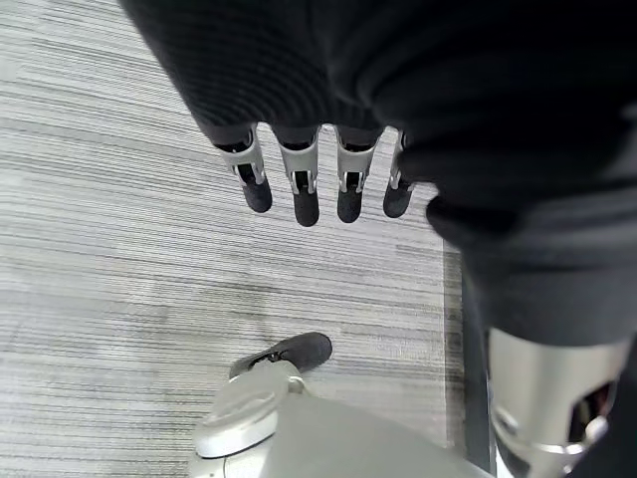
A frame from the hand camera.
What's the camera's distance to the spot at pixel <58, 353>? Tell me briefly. The distance between the lens and the spot at pixel <58, 353> is 438 mm.
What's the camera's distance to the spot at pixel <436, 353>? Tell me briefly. The distance between the lens and the spot at pixel <436, 353> is 553 mm.
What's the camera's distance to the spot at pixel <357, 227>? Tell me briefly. The distance between the lens and the spot at pixel <357, 227> is 562 mm.
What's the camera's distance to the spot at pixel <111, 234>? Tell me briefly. The distance between the lens and the spot at pixel <111, 234> is 474 mm.
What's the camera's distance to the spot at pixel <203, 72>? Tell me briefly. The distance between the lens and the spot at pixel <203, 72> is 70 mm.
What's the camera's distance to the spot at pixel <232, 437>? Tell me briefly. The distance between the lens and the spot at pixel <232, 437> is 193 mm.
